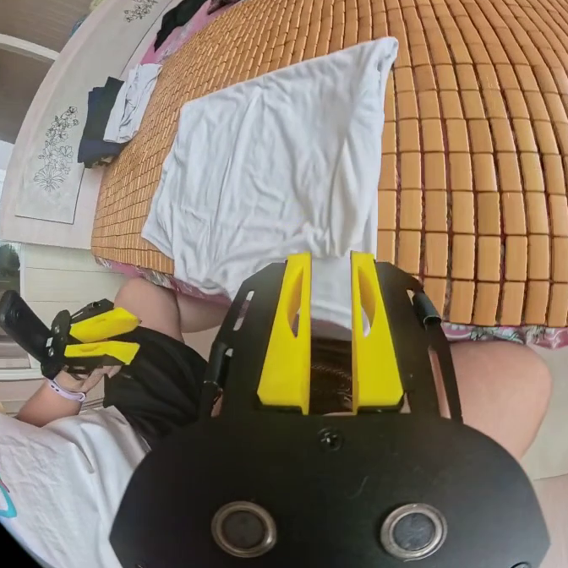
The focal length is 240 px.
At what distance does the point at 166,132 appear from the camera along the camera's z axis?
0.478m

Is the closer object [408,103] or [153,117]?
[408,103]

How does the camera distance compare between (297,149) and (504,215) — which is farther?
(297,149)

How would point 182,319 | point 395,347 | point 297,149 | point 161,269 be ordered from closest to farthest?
point 395,347 → point 297,149 → point 161,269 → point 182,319

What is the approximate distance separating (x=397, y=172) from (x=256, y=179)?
0.562ft

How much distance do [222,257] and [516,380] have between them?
34.1cm

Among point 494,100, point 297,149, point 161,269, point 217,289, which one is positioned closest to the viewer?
point 494,100

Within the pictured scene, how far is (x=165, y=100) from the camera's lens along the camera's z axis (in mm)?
521

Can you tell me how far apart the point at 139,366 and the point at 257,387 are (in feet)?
1.300

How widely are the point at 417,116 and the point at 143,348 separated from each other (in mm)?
521

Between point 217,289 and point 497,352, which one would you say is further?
point 217,289

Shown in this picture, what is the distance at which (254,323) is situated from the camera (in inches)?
3.35

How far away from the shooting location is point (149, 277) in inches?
20.30

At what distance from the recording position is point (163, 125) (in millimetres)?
498

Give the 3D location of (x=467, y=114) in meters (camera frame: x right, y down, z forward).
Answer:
(0.165, -0.156, 0.138)

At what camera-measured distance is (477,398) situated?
12.0 cm

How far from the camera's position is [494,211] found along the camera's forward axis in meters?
0.135

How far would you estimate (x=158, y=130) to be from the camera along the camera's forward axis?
1.686ft

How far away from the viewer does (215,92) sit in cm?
35.4

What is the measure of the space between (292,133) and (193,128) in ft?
0.821

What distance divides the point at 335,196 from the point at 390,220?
0.192 ft

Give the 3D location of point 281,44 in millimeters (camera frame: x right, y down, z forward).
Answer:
(-29, -408, 281)

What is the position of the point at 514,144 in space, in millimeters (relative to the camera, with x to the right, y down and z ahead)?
(195, -117, 115)
